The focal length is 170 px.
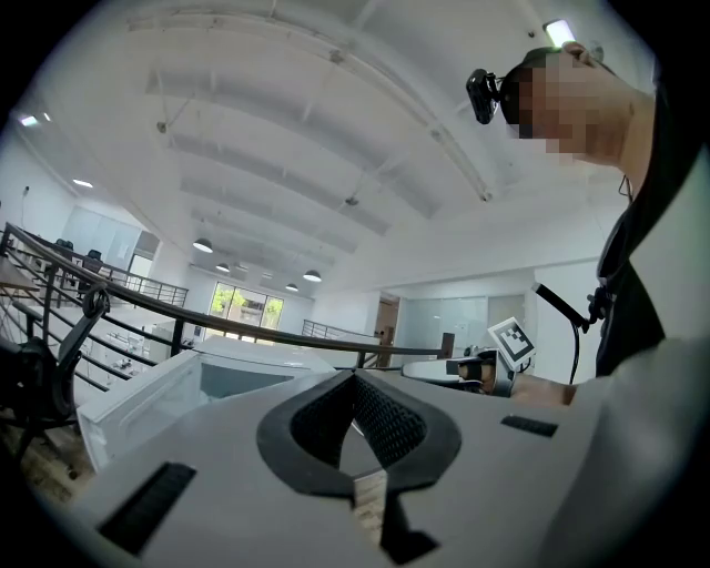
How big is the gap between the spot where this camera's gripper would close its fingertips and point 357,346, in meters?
1.447

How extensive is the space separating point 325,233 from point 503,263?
14.589ft

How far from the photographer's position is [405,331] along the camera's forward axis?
5.434 m

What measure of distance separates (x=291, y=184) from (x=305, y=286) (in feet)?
15.627

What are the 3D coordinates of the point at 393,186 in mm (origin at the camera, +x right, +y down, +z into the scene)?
(683, -1751, 2705)

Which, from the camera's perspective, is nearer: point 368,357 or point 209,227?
point 368,357

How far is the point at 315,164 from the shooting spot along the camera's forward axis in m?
2.760

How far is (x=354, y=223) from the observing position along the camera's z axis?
437.6 cm

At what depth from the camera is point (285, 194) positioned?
142.23 inches

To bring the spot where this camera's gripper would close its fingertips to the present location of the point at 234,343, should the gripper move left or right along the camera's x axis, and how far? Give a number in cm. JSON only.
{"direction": "left", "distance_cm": 50.0}

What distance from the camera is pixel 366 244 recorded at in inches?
197.03

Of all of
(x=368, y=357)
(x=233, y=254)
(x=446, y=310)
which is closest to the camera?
(x=368, y=357)

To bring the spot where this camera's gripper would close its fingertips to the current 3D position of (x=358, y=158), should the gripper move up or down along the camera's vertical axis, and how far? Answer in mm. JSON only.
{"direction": "up", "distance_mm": 2109}

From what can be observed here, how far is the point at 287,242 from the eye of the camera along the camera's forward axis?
18.100ft

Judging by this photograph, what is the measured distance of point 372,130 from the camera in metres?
1.889

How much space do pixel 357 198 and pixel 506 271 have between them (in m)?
3.130

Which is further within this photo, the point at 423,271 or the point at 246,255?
the point at 246,255

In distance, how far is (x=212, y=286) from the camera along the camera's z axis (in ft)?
18.264

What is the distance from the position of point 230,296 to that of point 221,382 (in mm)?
7123

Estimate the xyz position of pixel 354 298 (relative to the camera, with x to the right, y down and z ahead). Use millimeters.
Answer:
(-16, 457, 5398)

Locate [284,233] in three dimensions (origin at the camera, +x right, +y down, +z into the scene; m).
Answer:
(-2.279, -1.670, 5.082)

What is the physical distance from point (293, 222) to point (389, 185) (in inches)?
119.59

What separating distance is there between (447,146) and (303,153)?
238.4cm

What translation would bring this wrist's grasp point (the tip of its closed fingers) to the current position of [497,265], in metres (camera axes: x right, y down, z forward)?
(2.122, -0.341, 1.949)

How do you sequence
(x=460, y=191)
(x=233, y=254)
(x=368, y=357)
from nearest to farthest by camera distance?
1. (x=460, y=191)
2. (x=368, y=357)
3. (x=233, y=254)

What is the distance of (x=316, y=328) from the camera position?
643.1 cm

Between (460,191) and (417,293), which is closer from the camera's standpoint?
(460,191)
